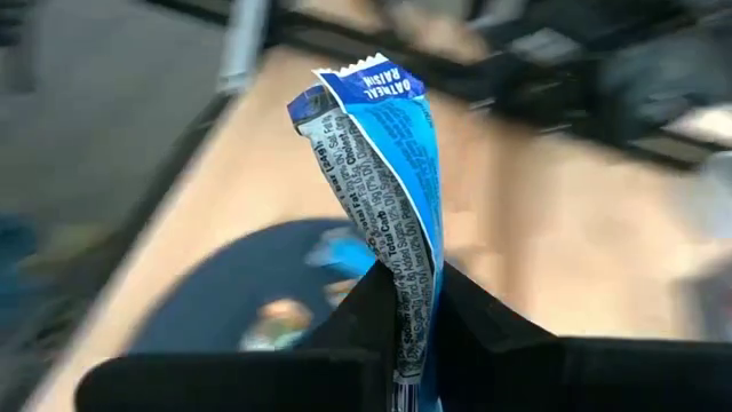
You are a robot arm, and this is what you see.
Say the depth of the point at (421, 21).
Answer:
The depth is 591 millimetres.
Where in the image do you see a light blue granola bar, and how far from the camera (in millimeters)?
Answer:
(383, 182), 83 millimetres
